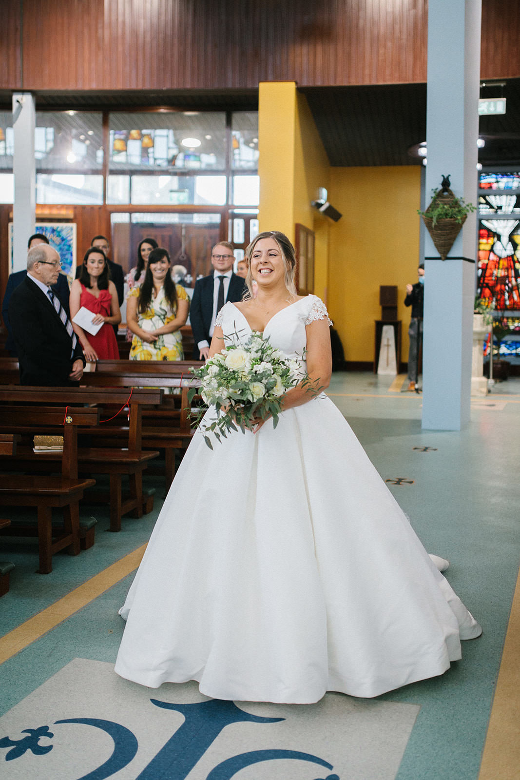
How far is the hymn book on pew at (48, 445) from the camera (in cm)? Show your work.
Endpoints: (33, 444), (63, 444)
Actual span ≈ 17.4 cm
Apparent span = 63 - 33 = 30 px
Focal length ≈ 760 px
Depth = focal length · actual span / apparent span = 760 · 17.4 / 30 = 440.8 cm
